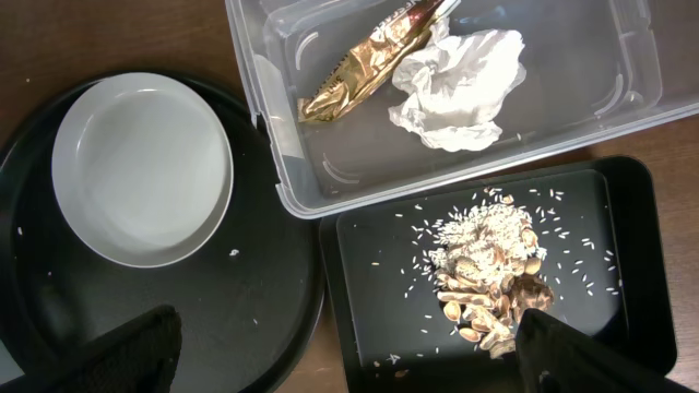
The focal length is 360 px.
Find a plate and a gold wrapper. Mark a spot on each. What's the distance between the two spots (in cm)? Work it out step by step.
Plate: at (142, 159), depth: about 35.6 cm
Gold wrapper: at (399, 37), depth: about 30.3 cm
Difference across the image: about 27.0 cm
Depth difference = 35.6 - 30.3 = 5.3 cm
Total distance = sqrt(difference across the image^2 + depth difference^2) = sqrt(27.0^2 + 5.3^2) = 27.5 cm
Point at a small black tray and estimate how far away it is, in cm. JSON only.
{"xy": [605, 209], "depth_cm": 31.7}
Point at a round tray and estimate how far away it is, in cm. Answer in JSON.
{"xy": [246, 296], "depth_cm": 35.4}
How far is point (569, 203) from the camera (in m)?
0.32
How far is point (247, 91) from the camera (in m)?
0.24
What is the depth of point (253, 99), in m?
0.24
